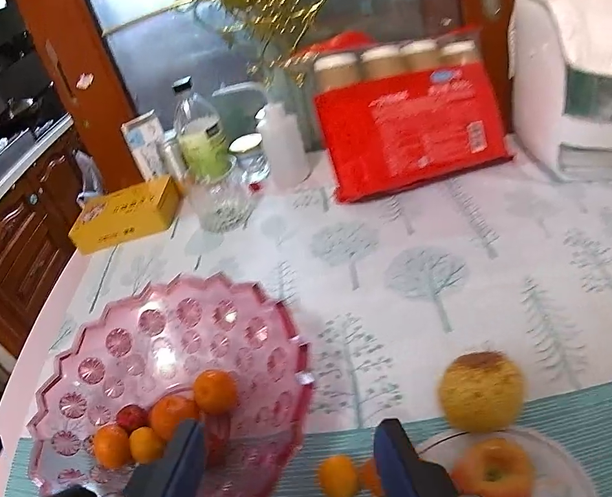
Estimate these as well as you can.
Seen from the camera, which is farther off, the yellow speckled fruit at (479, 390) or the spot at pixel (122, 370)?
the spot at pixel (122, 370)

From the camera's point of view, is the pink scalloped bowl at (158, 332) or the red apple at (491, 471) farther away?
the pink scalloped bowl

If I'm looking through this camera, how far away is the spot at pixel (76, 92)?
about 61.6 cm

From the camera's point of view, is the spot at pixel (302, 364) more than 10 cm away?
yes

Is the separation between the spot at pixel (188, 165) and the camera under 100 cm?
yes

